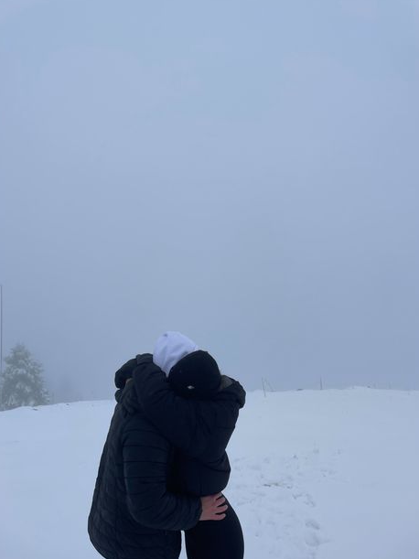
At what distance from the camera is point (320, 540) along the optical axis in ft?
12.8

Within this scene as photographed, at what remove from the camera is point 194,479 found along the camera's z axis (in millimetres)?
2231

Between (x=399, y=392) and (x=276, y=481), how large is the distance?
7050 millimetres

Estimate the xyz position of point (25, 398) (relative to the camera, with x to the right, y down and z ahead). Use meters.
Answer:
(-10.26, 6.65, 26.69)

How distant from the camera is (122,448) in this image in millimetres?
2190

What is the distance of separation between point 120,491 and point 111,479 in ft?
0.28

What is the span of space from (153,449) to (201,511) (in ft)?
1.45

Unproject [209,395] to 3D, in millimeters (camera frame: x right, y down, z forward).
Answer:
(2, 535, 2201)

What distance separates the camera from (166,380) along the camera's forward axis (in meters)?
2.19

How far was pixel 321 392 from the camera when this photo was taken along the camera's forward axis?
38.0 ft

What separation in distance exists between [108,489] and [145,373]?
608mm

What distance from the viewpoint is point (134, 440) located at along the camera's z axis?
2.07 meters

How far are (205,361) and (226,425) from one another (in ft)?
1.01

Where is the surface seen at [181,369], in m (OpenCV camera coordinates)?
(-0.13, 0.41, 2.17)

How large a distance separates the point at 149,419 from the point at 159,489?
299 mm

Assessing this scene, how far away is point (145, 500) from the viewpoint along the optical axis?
2042 millimetres

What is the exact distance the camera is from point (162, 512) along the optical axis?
2071 mm

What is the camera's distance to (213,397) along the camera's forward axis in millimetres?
2219
